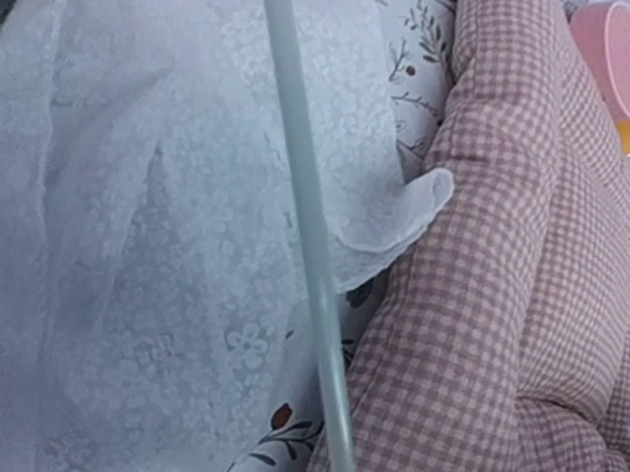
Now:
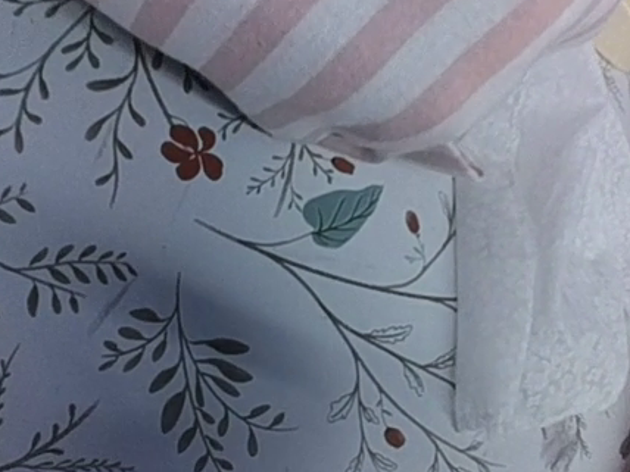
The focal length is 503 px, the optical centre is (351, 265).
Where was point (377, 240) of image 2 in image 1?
[6, 46]
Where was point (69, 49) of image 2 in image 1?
out of view
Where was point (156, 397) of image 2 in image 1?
out of view
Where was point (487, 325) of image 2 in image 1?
[109, 128]
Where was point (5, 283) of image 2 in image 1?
out of view
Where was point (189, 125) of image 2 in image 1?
out of view
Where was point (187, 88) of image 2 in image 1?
out of view
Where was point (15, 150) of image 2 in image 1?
out of view
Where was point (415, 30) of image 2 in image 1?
out of view
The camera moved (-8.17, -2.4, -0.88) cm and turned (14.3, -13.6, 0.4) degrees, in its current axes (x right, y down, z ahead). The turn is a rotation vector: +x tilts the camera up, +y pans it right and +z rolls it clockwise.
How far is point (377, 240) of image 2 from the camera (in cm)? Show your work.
In image 1: (6, 46)
Lens distortion: too large to triangulate
Depth ≈ 16.1 cm
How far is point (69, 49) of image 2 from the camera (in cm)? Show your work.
In image 1: out of view, so can't triangulate
Depth ≈ 12.2 cm
